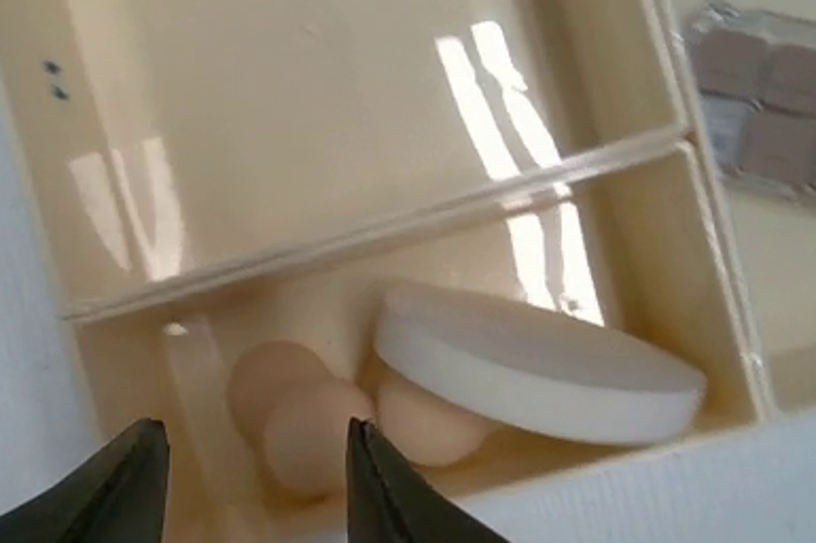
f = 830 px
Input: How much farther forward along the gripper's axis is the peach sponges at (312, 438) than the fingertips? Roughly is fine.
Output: Roughly 0.05 m ahead of the tips.
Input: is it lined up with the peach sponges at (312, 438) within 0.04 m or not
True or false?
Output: false
